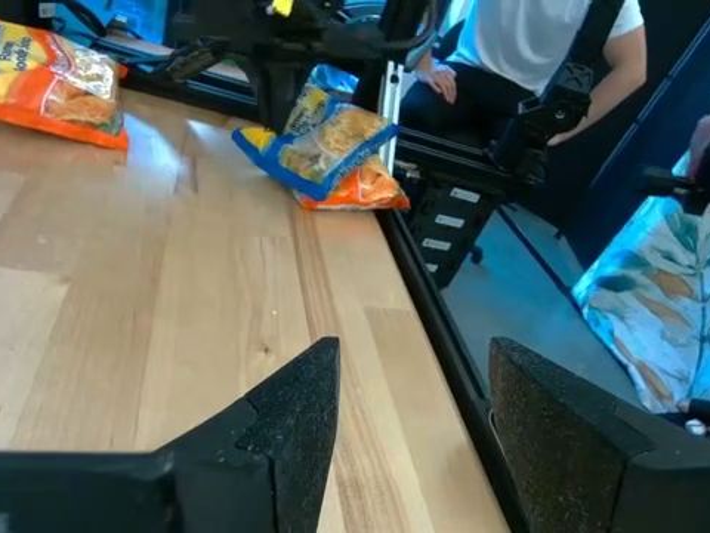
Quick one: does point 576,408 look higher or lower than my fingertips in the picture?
Lower

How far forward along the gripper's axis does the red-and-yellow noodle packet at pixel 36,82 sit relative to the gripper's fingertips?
298 millimetres

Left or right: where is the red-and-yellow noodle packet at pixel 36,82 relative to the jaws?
Left

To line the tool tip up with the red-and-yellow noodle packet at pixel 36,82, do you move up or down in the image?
Up

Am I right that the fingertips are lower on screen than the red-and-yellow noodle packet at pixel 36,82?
Yes

